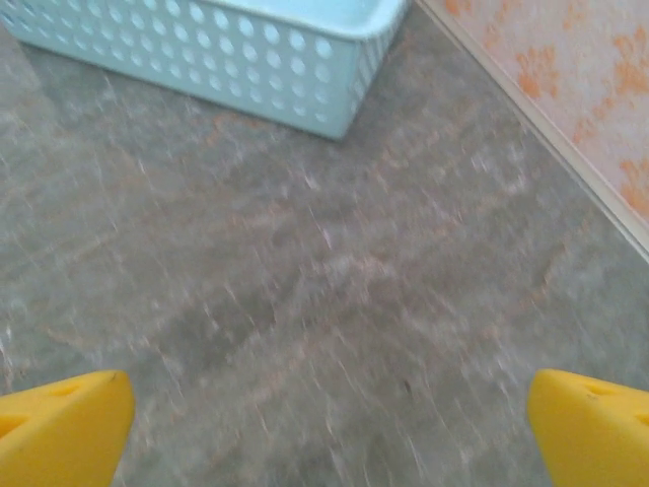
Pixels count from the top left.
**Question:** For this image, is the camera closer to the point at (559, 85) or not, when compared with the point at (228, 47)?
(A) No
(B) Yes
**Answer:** A

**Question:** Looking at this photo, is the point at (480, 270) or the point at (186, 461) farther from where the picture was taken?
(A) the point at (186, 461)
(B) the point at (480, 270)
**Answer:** B

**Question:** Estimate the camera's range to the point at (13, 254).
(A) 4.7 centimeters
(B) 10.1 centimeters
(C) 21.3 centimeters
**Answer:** C

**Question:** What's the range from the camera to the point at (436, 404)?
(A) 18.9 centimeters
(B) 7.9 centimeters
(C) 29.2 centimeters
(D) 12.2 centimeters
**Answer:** A

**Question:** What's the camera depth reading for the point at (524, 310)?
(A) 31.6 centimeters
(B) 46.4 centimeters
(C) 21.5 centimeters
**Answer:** C

